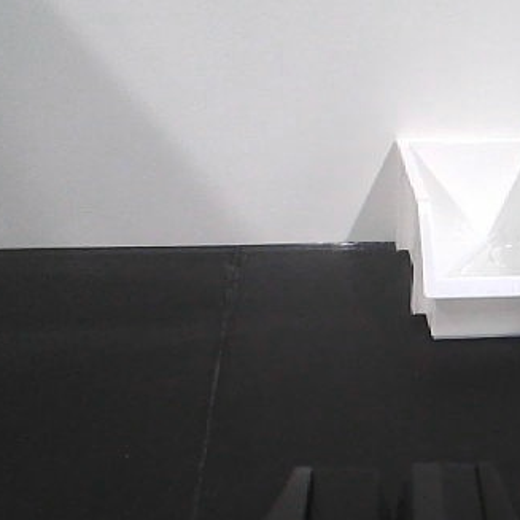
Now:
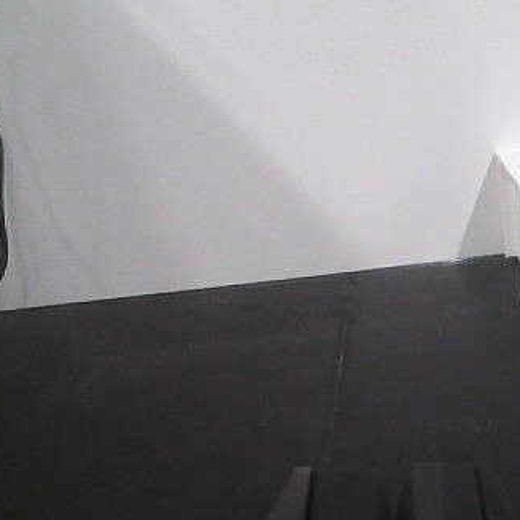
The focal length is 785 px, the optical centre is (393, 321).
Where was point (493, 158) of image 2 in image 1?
[393, 146]
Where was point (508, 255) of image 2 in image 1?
[398, 247]
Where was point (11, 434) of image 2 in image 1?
out of view
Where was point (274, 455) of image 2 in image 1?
[138, 500]
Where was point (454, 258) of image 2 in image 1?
[344, 241]
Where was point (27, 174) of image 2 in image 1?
out of view
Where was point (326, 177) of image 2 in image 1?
[215, 144]
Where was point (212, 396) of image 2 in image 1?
[74, 409]
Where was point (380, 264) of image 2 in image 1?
[267, 239]
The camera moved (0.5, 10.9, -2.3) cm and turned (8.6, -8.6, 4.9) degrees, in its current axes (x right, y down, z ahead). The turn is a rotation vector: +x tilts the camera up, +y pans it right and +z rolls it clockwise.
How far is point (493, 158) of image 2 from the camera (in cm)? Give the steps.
Match in image 1: (393, 146)
Lens distortion: small
Corrected for the turn = (393, 146) rotated by (-8.6, 8.6, -4.9) degrees = (501, 261)
Shift in y = 261 − 158 = 103 px
Pixels from centre = 261 − 321 = -60 px
Depth = (focal length × move down − pixels from centre × move ahead) / shift = (785 × 10.9 − (-60) × (-2.3)) / 103 = (8556.5 − 138) / 103 = 8418.5 / 103 = 81.7 cm
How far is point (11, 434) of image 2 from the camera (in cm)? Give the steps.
Match in image 1: out of view, so can't triangulate
Depth by eye ≈ 58.8 cm
